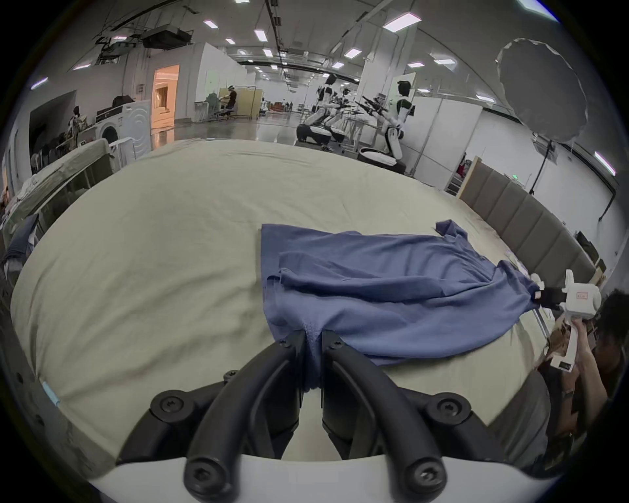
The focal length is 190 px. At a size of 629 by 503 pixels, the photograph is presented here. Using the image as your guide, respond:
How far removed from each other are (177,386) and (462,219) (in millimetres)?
1057

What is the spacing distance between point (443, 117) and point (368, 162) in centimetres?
182.0

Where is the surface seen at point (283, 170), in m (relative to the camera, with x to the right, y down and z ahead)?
(-0.099, -0.258, 0.546)

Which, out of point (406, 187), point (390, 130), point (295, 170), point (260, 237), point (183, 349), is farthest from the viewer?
point (390, 130)

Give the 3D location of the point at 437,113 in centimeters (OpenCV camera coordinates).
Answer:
(221.5, -249.9, 223.8)

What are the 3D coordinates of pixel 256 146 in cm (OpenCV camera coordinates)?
(-26.6, -48.0, 73.3)

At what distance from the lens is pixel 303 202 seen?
0.41m

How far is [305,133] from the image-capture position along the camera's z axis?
3.21m

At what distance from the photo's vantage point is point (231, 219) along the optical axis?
0.31 metres

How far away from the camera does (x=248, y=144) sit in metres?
0.75

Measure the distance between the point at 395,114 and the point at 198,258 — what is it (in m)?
2.79

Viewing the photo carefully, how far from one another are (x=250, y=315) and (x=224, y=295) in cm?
4.1

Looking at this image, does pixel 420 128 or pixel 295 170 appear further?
pixel 420 128

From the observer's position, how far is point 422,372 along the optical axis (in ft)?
0.48

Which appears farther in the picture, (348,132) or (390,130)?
(348,132)

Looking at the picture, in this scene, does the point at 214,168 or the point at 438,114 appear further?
the point at 438,114

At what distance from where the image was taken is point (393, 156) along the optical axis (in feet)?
7.78

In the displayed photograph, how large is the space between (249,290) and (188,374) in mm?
120

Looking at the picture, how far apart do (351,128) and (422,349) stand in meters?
4.96

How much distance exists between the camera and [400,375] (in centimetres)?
14.4

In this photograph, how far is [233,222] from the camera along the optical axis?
30.7 centimetres

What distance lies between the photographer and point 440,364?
0.15 meters

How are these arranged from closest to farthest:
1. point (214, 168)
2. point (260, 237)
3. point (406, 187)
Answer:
point (260, 237) → point (214, 168) → point (406, 187)
